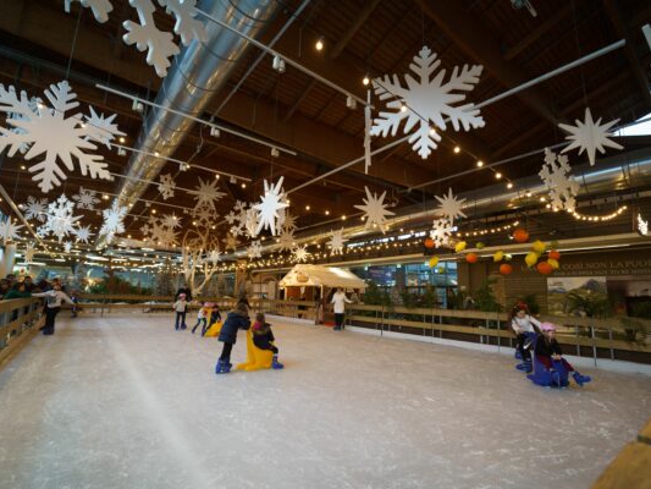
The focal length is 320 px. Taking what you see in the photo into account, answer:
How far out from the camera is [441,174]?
31.7ft

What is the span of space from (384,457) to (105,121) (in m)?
3.73

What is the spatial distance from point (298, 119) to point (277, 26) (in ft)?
8.15

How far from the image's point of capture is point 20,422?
9.15 ft

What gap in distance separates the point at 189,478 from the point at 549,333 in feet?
15.7

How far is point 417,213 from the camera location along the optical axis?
9.28 m

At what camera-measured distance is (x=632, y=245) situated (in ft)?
33.5

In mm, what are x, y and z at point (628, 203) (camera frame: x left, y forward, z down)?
(-9508, 10019, -1281)

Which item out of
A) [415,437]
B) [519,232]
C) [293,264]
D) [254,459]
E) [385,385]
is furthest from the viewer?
[293,264]

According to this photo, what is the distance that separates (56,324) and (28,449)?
9.43 m

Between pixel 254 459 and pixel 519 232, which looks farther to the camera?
pixel 519 232

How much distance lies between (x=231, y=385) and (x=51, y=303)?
645 centimetres

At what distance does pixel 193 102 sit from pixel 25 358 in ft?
15.9

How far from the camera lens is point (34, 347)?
5974 mm

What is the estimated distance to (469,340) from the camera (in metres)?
7.73

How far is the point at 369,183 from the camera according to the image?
10.2m

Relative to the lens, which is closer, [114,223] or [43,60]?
[43,60]

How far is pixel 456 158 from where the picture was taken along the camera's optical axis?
8.54 metres

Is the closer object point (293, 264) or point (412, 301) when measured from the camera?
point (412, 301)

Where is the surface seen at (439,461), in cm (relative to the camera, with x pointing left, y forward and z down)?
(-85, 238, 162)

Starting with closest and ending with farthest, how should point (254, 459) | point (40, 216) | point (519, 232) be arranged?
1. point (254, 459)
2. point (519, 232)
3. point (40, 216)

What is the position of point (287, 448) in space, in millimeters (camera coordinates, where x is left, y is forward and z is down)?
(295, 2501, 1595)

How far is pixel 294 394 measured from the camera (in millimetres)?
3806
